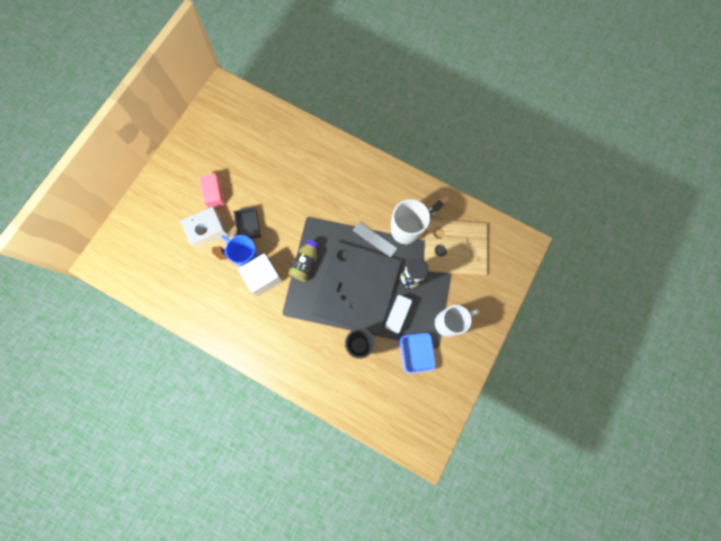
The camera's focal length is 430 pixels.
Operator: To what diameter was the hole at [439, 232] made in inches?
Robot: 1.4
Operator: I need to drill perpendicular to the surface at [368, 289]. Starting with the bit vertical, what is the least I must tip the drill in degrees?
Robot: 0
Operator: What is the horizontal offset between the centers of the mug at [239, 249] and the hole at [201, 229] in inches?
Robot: 5.0
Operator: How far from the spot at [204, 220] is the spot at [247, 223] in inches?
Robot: 4.3
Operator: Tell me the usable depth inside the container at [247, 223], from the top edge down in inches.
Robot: 0.9
